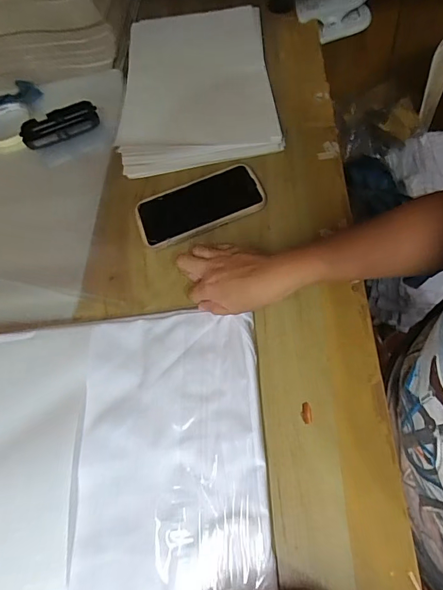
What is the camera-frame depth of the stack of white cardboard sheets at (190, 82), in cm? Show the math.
Edge pixels: (115, 139), (277, 109)
True span across the view ≈ 25.8 cm
Apparent span = √((277 − 115)² + (139 − 109)²) = 165 px
Focal length ≈ 410 px
Distance from the camera = focal length × true span / apparent span = 410 × 25.8 / 165 = 64.1 cm
